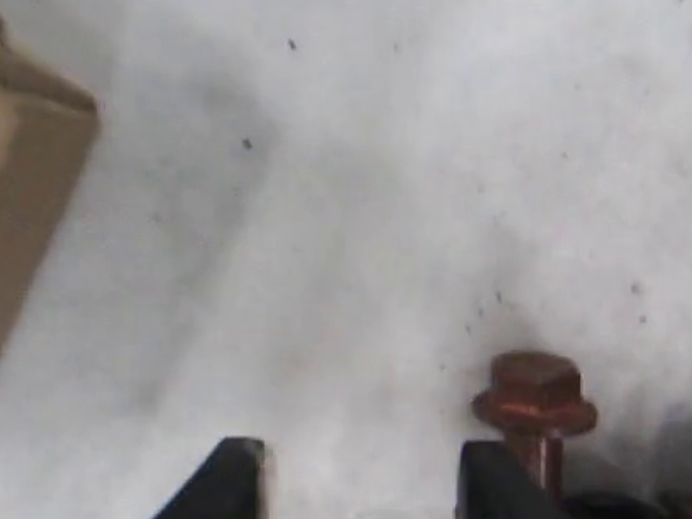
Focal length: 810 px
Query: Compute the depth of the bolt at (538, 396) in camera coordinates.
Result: 13.3 cm
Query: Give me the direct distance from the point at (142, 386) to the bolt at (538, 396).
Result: 7.0 cm
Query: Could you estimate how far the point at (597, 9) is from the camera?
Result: 13.9 cm
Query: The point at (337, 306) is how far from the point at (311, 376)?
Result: 1.4 cm
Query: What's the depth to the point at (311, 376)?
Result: 14.7 cm
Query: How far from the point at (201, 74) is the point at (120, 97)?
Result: 1.4 cm
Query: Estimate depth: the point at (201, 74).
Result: 14.0 cm
